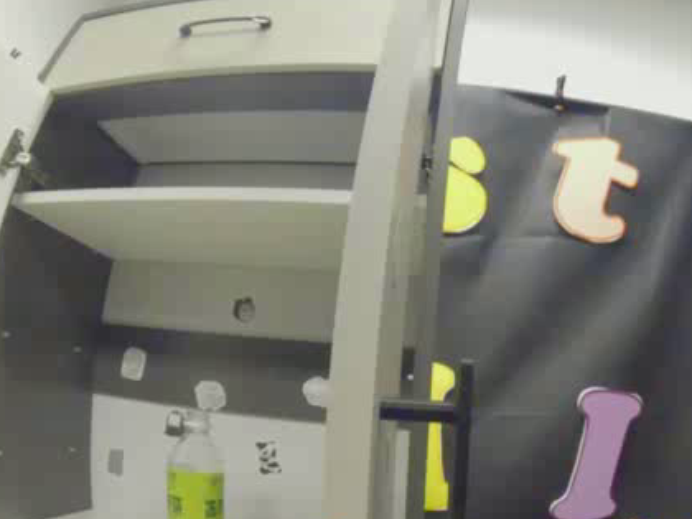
Estimate the camera's range to the spot at (196, 396).
about 69.8 centimetres

The bottle @ (196, 513) is how far from the camera?
about 41.7 centimetres

Need depth of the spot at (641, 33) from the camera.
about 116.3 centimetres

Camera-wise, the spot at (279, 402) or the spot at (341, 30), which is closer?
the spot at (341, 30)

Check which of the spot at (671, 313) and the spot at (130, 457) is farther from the camera.
the spot at (671, 313)

What depth does the camera see the spot at (228, 121) at?
about 67.9 centimetres

What's the distance between the bottle @ (196, 513) and the spot at (196, 396)?
about 29.3 centimetres

Calculate the distance from the spot at (228, 121) to the spot at (671, 313).
about 85.6 centimetres

